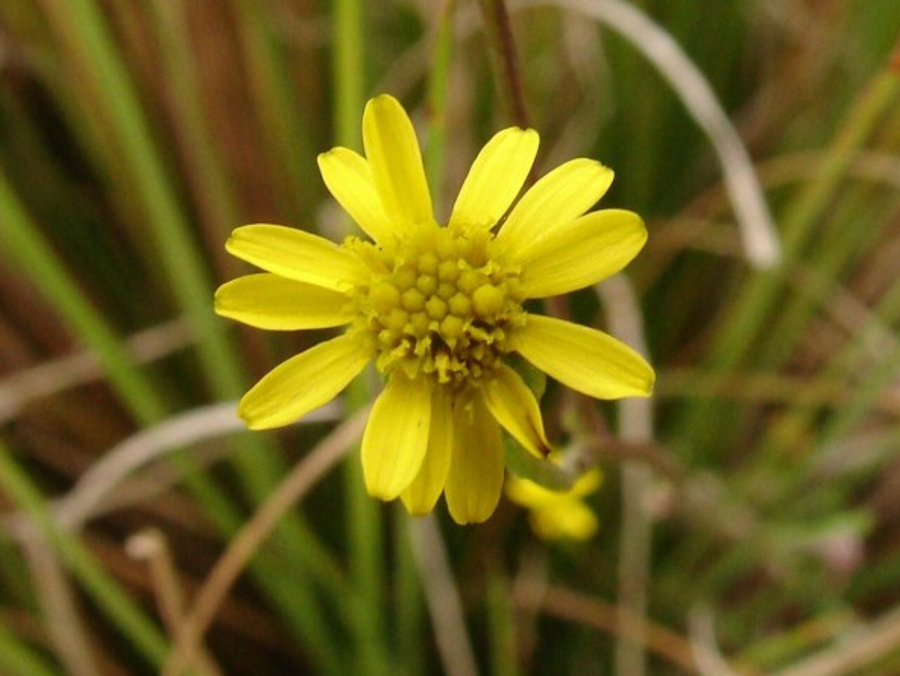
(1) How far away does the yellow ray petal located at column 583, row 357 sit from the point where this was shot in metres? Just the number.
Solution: 0.094
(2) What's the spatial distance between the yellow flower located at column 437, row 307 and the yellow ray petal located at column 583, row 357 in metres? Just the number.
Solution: 0.008
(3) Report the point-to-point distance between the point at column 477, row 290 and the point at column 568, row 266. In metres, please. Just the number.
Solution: 0.005
